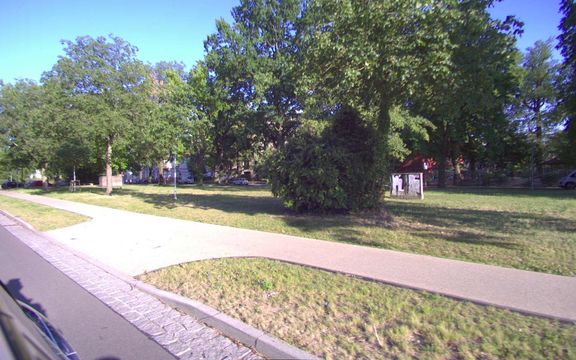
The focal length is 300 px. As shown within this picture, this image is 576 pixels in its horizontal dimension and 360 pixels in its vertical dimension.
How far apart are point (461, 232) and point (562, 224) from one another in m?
3.61

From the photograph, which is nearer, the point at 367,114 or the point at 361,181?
the point at 361,181

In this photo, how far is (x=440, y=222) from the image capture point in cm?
742

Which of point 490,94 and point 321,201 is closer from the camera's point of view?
point 490,94

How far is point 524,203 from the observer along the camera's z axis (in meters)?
12.1

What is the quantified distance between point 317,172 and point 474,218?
4.56 metres

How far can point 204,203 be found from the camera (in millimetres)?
14561

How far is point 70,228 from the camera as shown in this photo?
31.7ft

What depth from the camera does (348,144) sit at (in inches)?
398

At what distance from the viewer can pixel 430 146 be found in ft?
85.3

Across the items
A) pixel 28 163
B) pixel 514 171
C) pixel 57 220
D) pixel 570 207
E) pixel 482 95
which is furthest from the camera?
pixel 514 171

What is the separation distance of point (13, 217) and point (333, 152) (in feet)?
44.3

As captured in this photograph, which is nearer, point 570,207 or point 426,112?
point 426,112

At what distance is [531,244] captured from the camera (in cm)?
540

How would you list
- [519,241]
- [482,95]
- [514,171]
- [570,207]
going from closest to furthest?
[519,241] < [482,95] < [570,207] < [514,171]

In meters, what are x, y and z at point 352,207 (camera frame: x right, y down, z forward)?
(2.06, 0.83, 8.97)

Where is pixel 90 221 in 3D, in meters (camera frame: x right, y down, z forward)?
(-7.06, 1.50, 10.92)

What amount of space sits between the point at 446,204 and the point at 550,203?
399 centimetres

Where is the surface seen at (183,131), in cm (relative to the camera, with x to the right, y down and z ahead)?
(-577, -265, 1726)

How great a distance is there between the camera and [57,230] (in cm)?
947

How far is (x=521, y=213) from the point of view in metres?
9.42

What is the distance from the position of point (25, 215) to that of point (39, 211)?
128 centimetres

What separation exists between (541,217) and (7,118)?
4177cm
